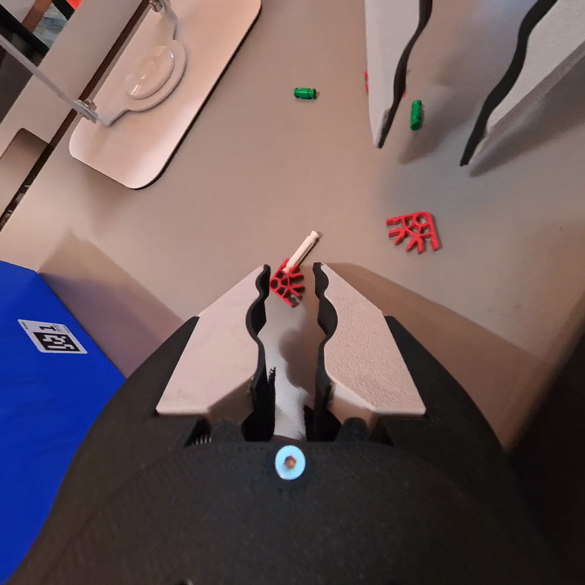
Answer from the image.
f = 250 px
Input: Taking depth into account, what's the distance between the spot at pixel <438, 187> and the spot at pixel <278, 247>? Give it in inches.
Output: They're about 4.2 in apart.
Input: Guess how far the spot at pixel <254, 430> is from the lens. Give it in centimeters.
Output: Estimated at 14.6 cm.
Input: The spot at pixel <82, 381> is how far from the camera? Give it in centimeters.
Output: The spot at pixel <82, 381> sits about 15.7 cm away.
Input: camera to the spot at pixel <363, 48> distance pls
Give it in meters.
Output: About 0.185 m.
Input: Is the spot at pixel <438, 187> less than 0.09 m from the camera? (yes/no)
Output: No
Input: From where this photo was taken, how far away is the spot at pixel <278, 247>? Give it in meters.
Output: Roughly 0.173 m.
